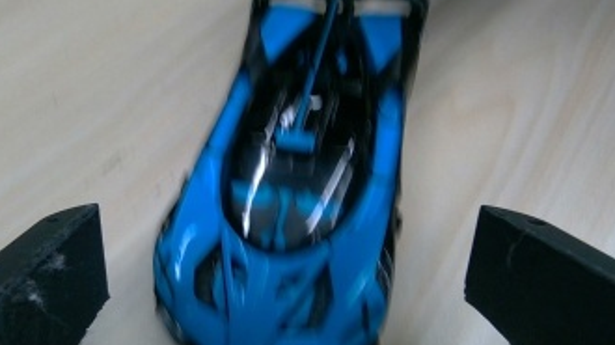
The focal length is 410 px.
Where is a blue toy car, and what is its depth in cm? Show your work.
Position in the image: (274, 248)
Edge pixels: (195, 167), (396, 194)
Size in pixels = sqrt((396 - 195)^2 + (194 - 167)^2) = 203 px
Actual size ≈ 6.0 cm
Depth = focal length * actual size / size in pixels = 410 * 6.0 / 203 = 12.1 cm
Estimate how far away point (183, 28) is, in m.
0.210
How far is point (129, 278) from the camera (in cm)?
13.7
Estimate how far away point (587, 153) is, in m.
0.144
